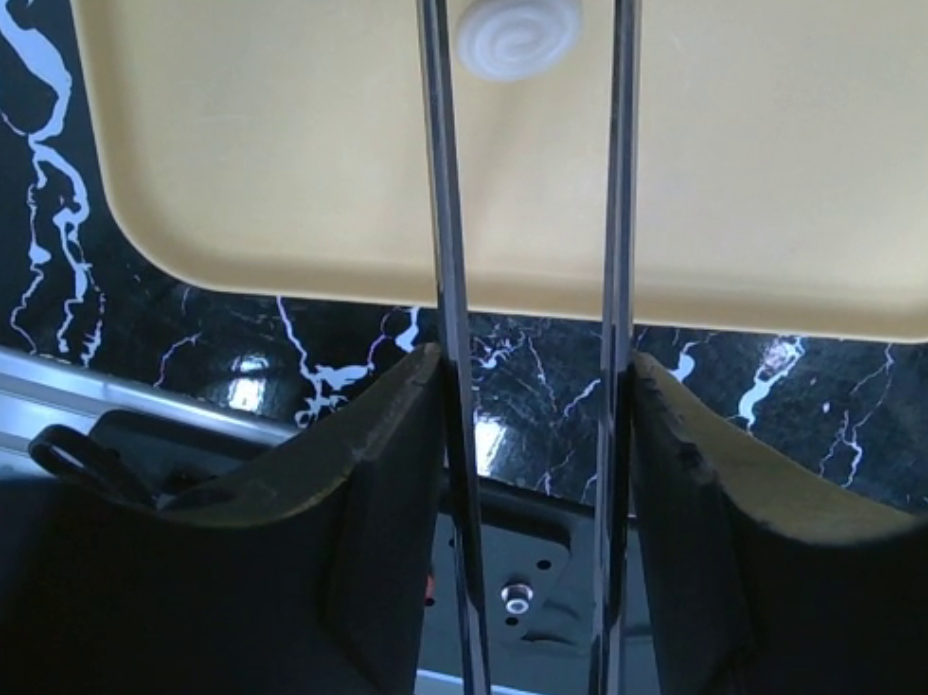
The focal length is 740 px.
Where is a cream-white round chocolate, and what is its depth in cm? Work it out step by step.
Position in the image: (521, 25)
Opposite edges: (459, 31), (578, 31)
Span in pixels = 578 - 459 = 119 px
True span ≈ 3.5 cm
Distance = focal length × true span / span in pixels = 740 × 3.5 / 119 = 21.8 cm
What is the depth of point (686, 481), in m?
0.09
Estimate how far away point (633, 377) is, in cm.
13.0
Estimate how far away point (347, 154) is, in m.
0.24
